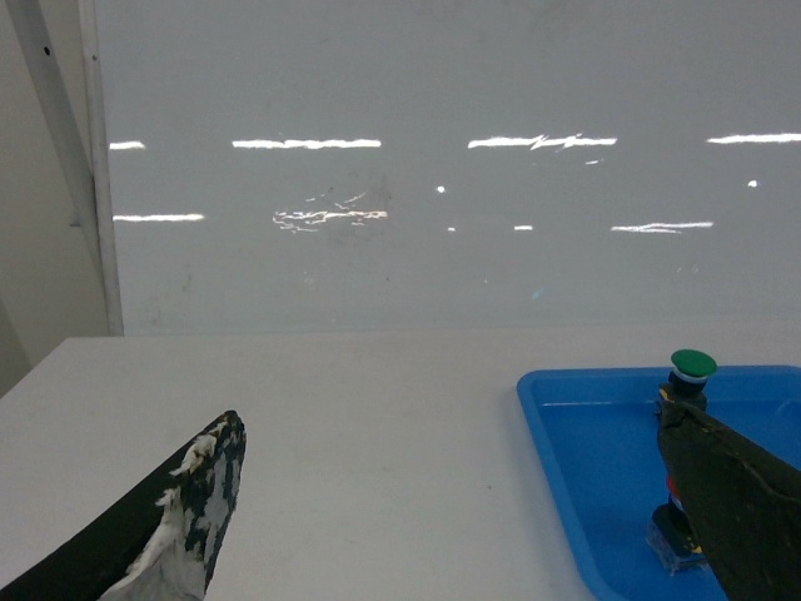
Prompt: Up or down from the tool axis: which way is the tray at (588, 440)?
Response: The gripper should go down.

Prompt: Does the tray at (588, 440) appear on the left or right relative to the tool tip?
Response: Right, judging by the image.

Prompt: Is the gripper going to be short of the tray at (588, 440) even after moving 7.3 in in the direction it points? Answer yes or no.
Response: yes

